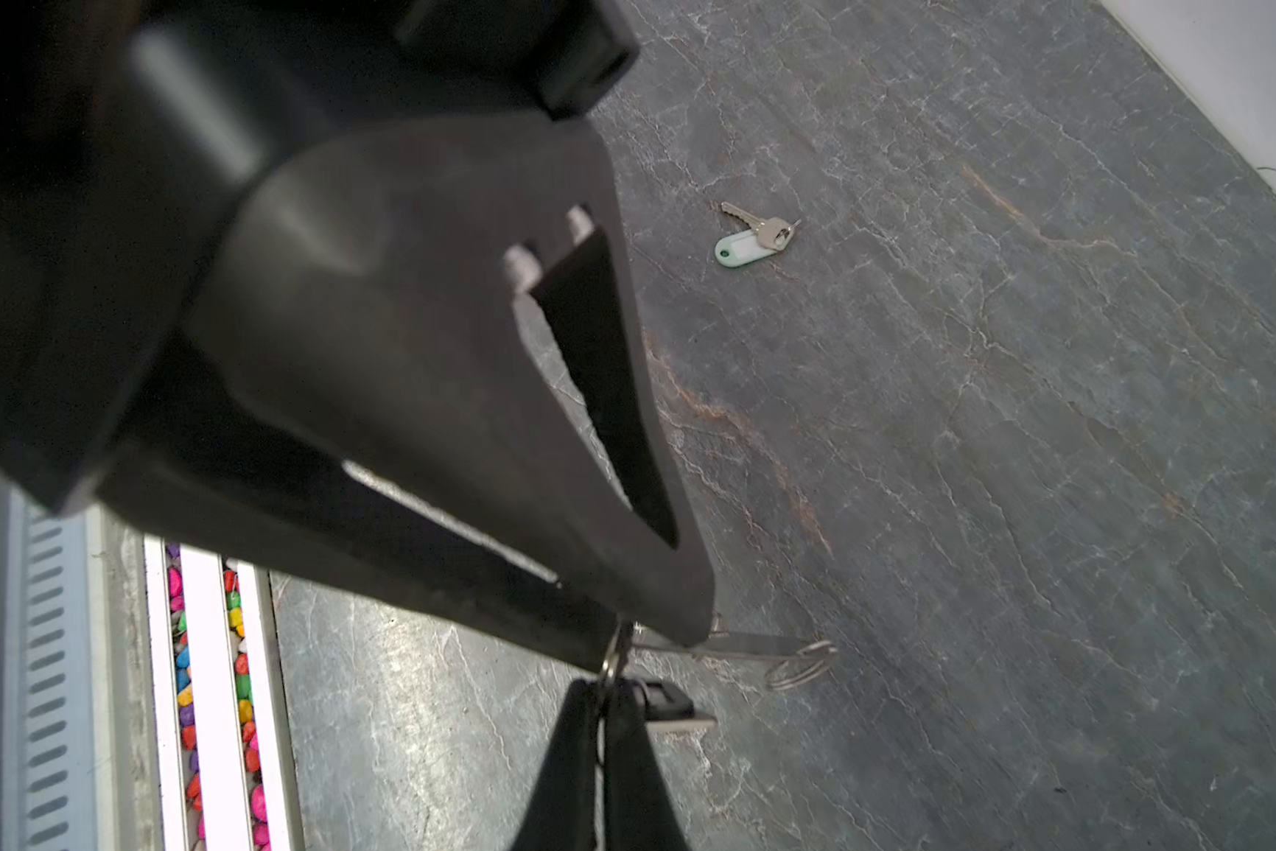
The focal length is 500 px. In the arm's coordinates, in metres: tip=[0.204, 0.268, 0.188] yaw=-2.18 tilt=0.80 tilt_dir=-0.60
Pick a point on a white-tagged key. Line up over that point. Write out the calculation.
White-tagged key: pixel (754, 238)
Going straight down, the gripper lands at: (589, 708)
Error right in the image ≈ 0.109 m
Error up in the image ≈ 0.238 m
Image right, in the arm's axes = (cos(yaw), sin(yaw)) = (cos(-2.18), sin(-2.18)) = (-0.572, -0.820)
Image up, in the arm's axes = (-sin(yaw), cos(yaw)) = (0.820, -0.572)
Move = error right × image right + error up × image up = 0.109 × (-0.572, -0.820) + 0.238 × (0.820, -0.572) = (0.133, -0.226) m
Target = tip + move = (0.204, 0.268) + (0.133, -0.226) = (0.337, 0.042) m
Distance to move = √(0.133² + (-0.226)²) = 0.262 m
Lined up already (within 0.02 m)? 0.262 ≥ 0.02, so no
